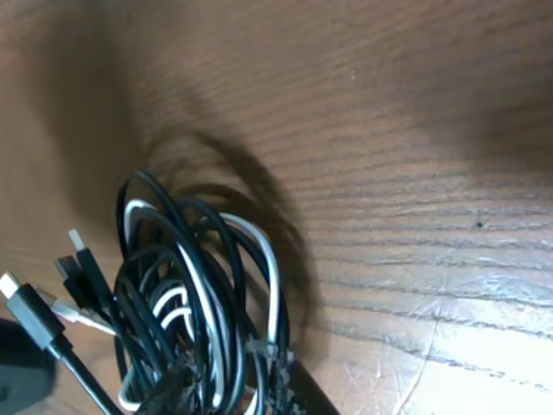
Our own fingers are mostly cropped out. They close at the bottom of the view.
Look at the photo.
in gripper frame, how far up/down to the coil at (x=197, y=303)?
2.6 centimeters down
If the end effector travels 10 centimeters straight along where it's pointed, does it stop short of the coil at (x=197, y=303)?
no
